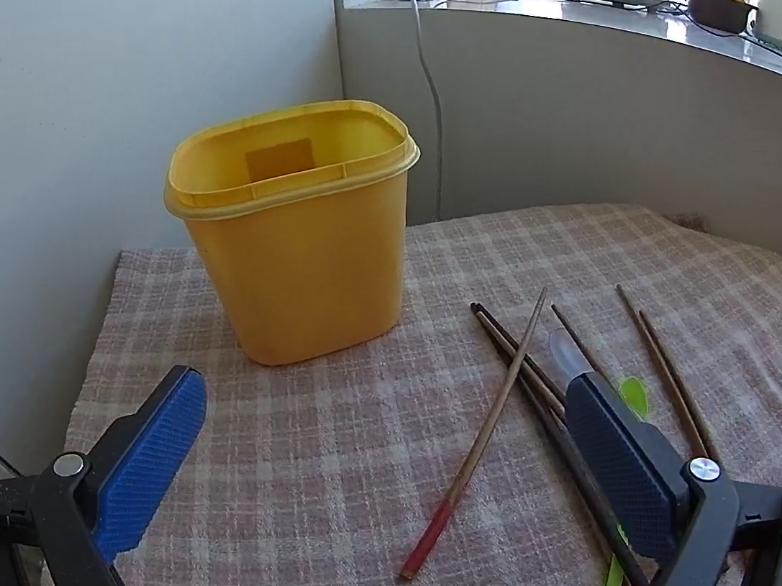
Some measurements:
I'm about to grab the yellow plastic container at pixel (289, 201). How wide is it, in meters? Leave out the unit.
0.12
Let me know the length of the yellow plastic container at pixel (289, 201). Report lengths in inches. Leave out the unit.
7
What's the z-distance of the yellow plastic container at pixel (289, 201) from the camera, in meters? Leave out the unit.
0.21
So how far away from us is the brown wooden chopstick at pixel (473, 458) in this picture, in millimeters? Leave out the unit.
228
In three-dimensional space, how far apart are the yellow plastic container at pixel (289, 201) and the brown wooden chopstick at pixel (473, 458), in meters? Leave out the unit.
0.17
